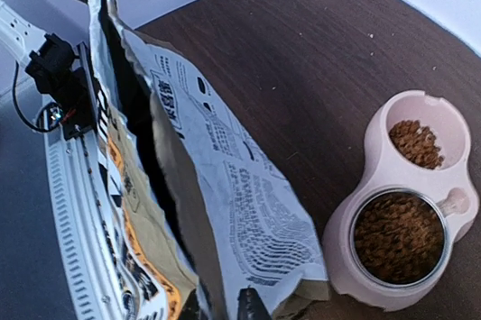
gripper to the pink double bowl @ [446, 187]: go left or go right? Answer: Right.
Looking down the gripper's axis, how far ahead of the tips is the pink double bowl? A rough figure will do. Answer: 7 inches.
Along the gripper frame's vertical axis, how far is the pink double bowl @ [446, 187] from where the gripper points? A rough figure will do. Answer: 3 inches down.
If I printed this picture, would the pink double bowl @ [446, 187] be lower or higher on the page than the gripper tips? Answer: Higher.
